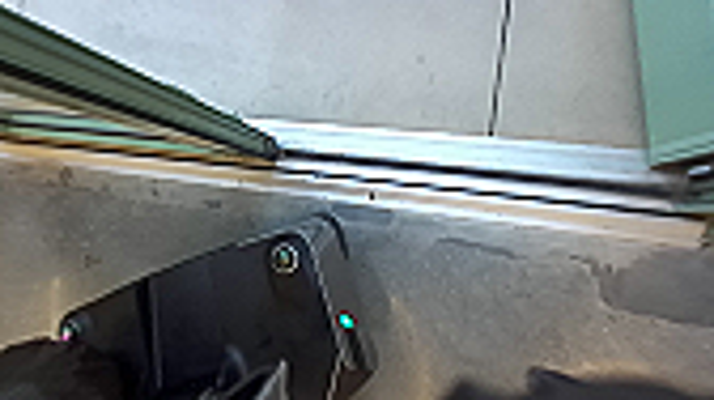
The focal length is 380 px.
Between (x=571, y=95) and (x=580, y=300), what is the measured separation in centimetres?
46.4

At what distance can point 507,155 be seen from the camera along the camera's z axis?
898 mm

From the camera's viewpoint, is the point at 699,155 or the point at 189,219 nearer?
the point at 699,155

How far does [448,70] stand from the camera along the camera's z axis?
36.82 inches

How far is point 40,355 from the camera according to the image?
2.239ft

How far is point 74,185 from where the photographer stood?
48.02 inches

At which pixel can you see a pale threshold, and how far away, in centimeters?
(512, 193), 88.8 centimeters

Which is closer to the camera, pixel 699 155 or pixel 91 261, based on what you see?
pixel 699 155

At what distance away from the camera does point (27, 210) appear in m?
1.26

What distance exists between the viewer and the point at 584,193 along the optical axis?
853mm

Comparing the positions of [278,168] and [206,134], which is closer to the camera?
[206,134]

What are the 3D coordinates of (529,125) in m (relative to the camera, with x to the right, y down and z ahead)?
(0.406, -0.176, 0.901)

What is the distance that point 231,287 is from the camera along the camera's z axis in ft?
2.55

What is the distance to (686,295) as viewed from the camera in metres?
0.79

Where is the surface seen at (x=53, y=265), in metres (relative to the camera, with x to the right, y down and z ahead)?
(-0.965, 0.210, 1.222)

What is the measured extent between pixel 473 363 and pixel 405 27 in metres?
0.83

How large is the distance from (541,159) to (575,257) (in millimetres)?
230

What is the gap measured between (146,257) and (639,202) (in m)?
1.28
